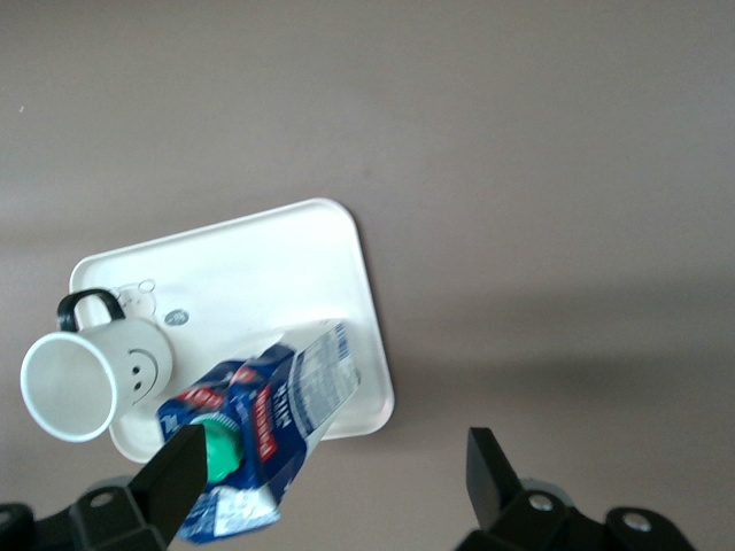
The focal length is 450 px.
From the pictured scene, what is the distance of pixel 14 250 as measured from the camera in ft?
1.562

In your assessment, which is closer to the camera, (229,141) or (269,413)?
(269,413)

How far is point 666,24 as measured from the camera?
33.5cm

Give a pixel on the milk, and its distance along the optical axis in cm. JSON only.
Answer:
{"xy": [270, 425], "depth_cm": 26.1}

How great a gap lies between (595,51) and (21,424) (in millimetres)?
691

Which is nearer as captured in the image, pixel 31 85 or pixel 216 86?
pixel 216 86

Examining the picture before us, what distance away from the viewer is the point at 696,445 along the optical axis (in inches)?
14.49

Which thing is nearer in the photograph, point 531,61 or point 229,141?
point 531,61

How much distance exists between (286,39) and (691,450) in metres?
0.497

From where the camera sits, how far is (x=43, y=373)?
1.307ft

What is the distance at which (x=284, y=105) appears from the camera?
1.314ft

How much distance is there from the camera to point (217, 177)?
421 millimetres

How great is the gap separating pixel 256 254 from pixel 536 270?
25.3 centimetres

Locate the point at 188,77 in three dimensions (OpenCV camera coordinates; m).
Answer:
(-0.171, -0.188, 0.415)

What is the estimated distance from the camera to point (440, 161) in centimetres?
38.1

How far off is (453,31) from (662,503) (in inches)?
17.28

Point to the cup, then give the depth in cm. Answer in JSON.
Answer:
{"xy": [87, 380], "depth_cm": 43.6}

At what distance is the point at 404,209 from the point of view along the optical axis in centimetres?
39.2

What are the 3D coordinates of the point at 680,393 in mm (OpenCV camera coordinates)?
(258, 96, 365)
